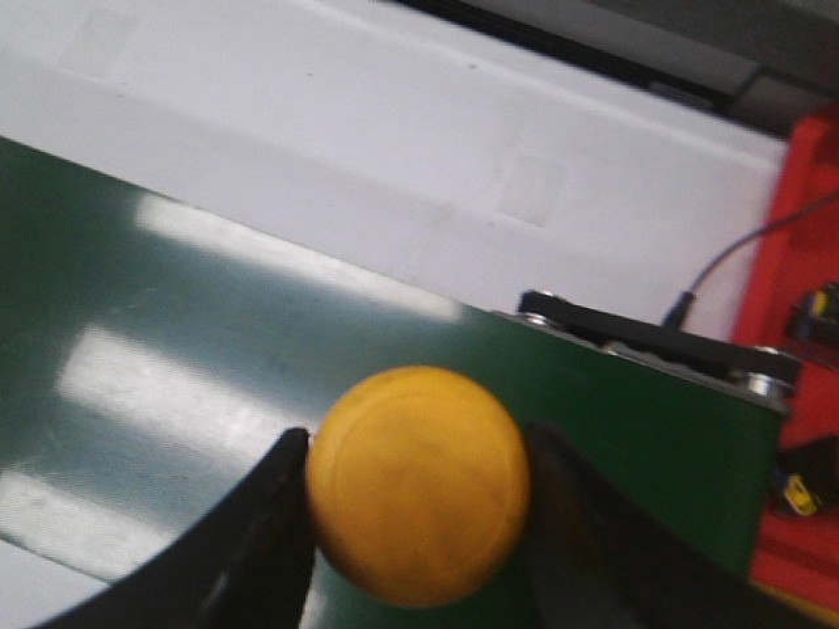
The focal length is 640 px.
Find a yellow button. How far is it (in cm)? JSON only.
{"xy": [417, 478], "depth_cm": 9.8}
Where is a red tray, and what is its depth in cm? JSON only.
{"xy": [796, 556], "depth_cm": 29.4}
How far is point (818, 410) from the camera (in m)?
0.33
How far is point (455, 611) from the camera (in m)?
0.24
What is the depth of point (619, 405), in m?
0.26
